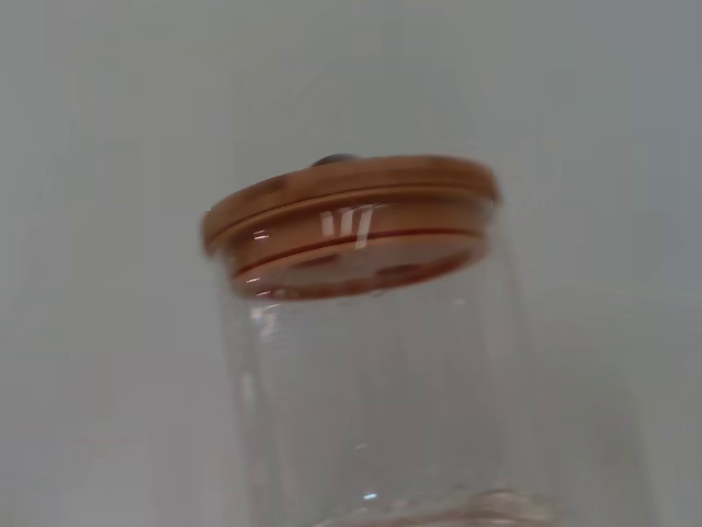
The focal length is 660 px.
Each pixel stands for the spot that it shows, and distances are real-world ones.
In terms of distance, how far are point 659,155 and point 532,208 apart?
0.238ft

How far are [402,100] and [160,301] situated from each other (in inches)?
8.35

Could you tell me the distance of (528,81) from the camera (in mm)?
391

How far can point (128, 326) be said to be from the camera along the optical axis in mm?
467

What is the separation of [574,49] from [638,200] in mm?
94

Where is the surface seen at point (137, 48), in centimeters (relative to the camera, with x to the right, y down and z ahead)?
(-15.7, -15.4, 47.7)

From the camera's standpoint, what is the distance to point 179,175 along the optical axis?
0.46 meters

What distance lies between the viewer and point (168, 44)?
468mm

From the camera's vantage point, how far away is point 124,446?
1.510 ft

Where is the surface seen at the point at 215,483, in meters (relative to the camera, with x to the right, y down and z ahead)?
(-0.093, 0.143, 0.437)

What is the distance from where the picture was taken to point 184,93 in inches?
18.20

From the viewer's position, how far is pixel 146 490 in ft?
1.48

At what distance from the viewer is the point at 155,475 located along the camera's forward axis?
451 mm

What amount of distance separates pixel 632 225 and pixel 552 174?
0.05 metres

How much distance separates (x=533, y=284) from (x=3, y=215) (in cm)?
38.6

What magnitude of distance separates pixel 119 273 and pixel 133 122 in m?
0.11

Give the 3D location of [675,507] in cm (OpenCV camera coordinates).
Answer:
(17.0, 13.0, 35.9)

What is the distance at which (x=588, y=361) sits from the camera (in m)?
0.38
